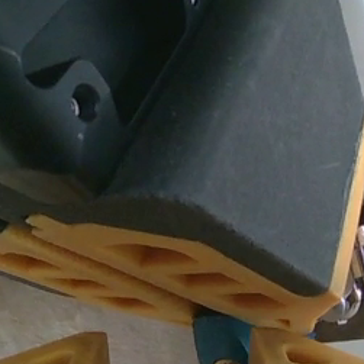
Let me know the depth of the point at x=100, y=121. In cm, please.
Looks like 5.2cm.
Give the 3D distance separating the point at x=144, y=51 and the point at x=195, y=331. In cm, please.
Best guess: 5.7cm.
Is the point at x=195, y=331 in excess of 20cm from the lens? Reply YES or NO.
NO
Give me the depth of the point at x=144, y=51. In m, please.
That's 0.061m.
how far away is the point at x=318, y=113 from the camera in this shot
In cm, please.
7.6cm from the camera.
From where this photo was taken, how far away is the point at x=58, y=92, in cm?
Estimated at 4.8cm.
